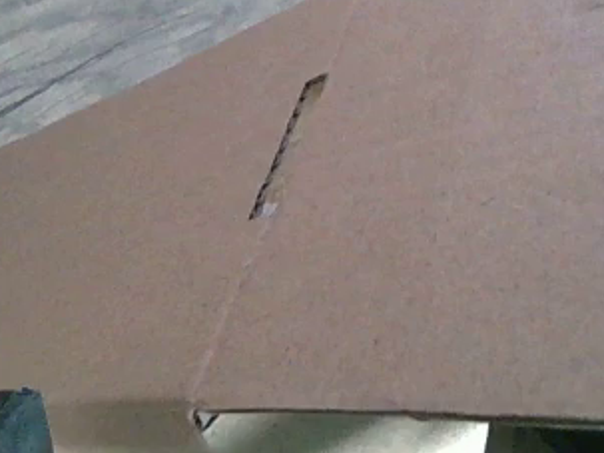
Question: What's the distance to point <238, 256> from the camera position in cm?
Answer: 11.2

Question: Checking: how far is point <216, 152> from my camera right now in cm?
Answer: 13.6

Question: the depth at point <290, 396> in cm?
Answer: 8.8

